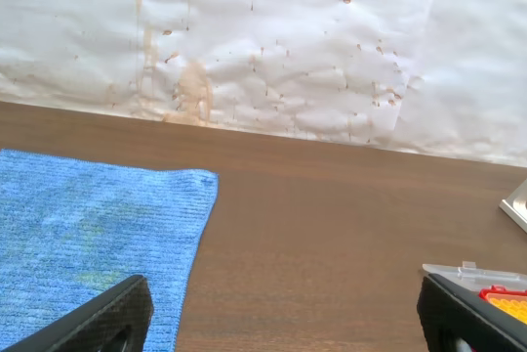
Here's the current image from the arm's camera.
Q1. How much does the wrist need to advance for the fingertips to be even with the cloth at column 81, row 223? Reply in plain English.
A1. Along the tool axis, the cloth at column 81, row 223 sits beyond the tool tip by 7.7 inches.

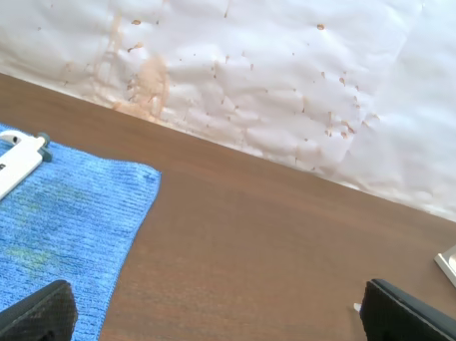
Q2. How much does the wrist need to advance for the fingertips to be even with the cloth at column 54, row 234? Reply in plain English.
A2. Along the tool axis, the cloth at column 54, row 234 sits beyond the tool tip by 6.8 inches.

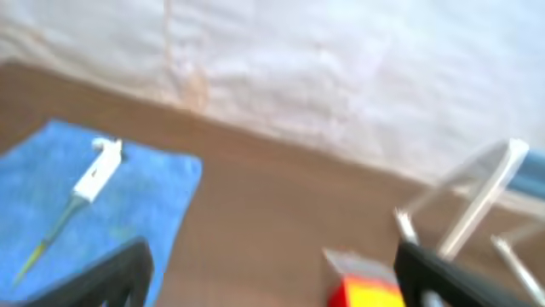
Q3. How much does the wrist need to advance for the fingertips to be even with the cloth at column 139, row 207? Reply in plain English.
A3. Along the tool axis, the cloth at column 139, row 207 sits beyond the tool tip by 10.7 inches.

